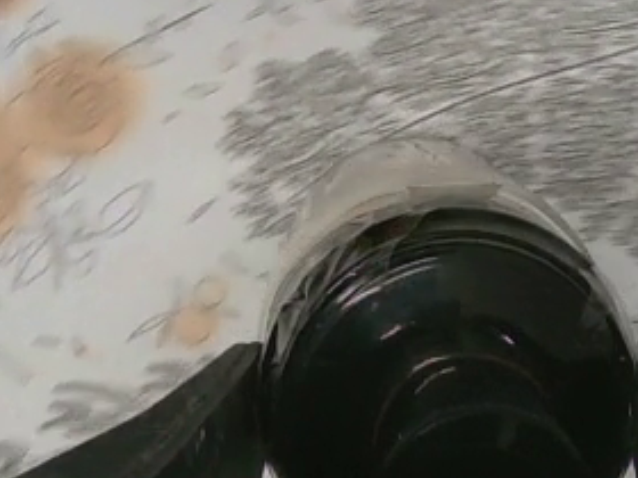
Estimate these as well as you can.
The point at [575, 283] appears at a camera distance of 127 mm.
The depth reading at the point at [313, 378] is 124 mm.
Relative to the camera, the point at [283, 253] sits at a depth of 247 mm.
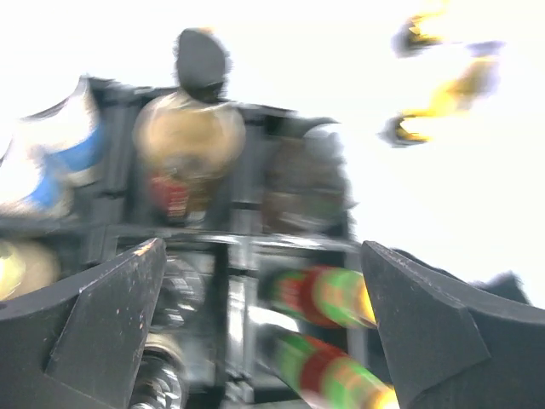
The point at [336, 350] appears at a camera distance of 296 mm.
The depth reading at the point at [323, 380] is 265 mm.
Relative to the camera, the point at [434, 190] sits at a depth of 500 mm.
